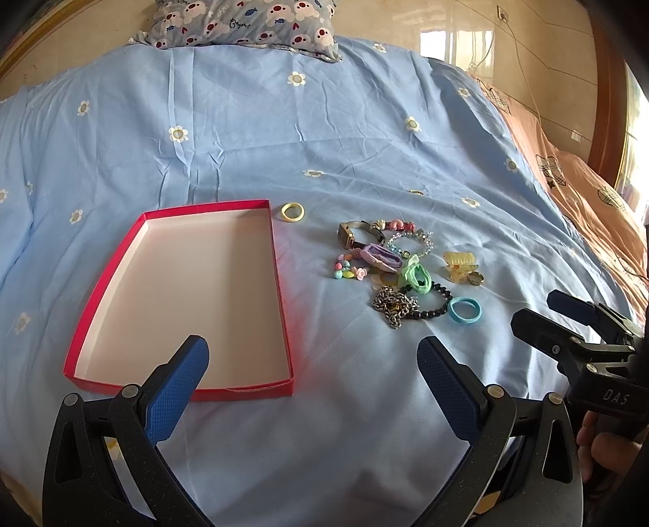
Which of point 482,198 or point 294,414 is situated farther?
point 482,198

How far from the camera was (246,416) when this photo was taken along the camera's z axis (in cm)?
15.5

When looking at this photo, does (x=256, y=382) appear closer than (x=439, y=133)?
Yes

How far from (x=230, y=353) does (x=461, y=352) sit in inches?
7.97

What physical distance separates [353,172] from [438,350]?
0.47 metres

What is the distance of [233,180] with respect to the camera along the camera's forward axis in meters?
0.47

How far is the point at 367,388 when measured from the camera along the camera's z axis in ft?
0.56

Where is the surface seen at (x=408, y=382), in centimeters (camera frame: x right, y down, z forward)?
(7.4, 9.0, 16.9)

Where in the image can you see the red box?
[275, 292]

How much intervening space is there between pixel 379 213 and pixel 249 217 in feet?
0.66

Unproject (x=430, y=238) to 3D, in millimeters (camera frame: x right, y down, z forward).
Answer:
(171, -41, 335)

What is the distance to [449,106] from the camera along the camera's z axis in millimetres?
591

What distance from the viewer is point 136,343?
19.3 cm

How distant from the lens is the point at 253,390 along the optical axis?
15.3 cm

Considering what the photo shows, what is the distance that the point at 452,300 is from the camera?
226 millimetres

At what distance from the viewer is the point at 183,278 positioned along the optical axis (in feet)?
0.88

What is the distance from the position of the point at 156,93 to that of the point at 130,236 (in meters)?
0.39

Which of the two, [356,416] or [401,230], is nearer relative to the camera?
[356,416]
